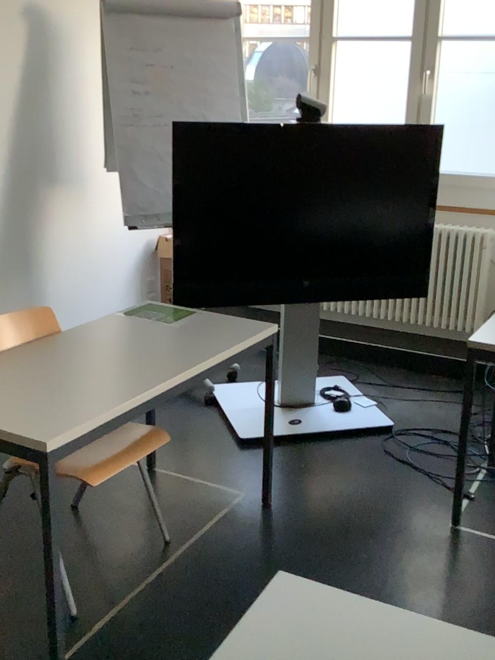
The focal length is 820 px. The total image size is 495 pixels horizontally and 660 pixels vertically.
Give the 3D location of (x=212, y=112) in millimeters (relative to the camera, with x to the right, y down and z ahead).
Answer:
(-176, -1101, 4137)

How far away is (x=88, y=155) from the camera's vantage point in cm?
426

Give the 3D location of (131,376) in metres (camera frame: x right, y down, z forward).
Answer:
(-0.35, 0.14, 2.47)

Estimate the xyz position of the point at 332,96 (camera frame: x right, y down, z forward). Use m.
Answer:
(0.51, -1.40, 4.90)

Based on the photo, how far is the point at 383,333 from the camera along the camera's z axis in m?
4.83

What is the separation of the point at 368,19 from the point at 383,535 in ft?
9.99

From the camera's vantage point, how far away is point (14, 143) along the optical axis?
3689 mm

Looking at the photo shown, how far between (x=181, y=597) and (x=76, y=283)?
2117 millimetres

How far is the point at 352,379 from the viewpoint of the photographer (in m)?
4.52

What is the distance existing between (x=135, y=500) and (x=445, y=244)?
2.45m

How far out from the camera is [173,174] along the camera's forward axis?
3766 mm

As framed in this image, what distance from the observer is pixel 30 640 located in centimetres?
243

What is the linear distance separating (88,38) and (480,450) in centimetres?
275

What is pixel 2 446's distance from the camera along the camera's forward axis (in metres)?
2.09

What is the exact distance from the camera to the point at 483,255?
4.68 meters

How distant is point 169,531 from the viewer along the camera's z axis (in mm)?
2987

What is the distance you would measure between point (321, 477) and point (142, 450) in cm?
124

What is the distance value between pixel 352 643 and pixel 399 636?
0.26 feet
